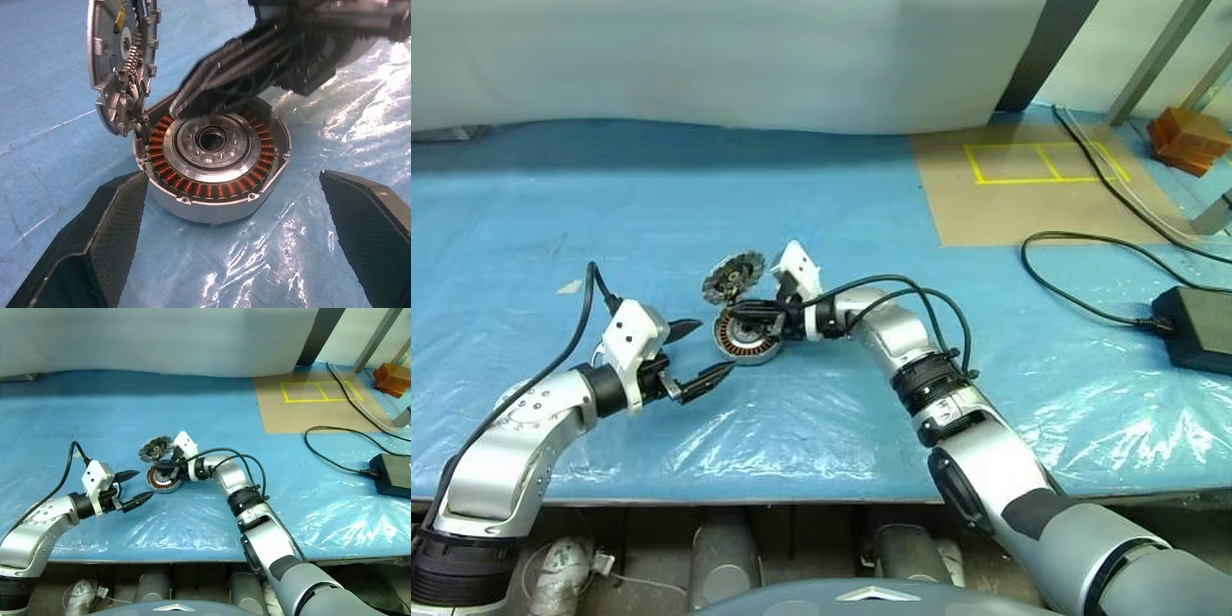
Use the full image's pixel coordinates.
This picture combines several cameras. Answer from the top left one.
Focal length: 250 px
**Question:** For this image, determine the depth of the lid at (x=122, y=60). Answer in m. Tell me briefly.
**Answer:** In camera coordinates, the lid at (x=122, y=60) has a depth of 0.123 m.

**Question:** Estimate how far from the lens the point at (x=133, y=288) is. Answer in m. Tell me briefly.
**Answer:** Relative to the camera, the point at (x=133, y=288) sits at a depth of 0.125 m.

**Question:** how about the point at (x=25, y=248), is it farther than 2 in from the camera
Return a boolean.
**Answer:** true

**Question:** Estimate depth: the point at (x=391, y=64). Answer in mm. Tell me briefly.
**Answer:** Seen from the camera, the point at (x=391, y=64) lies at a depth of 255 mm.

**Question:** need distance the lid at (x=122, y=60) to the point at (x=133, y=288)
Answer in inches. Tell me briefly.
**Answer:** Between the lid at (x=122, y=60) and the point at (x=133, y=288), the distance is 4.5 in.

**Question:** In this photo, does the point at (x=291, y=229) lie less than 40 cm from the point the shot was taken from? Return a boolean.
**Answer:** true

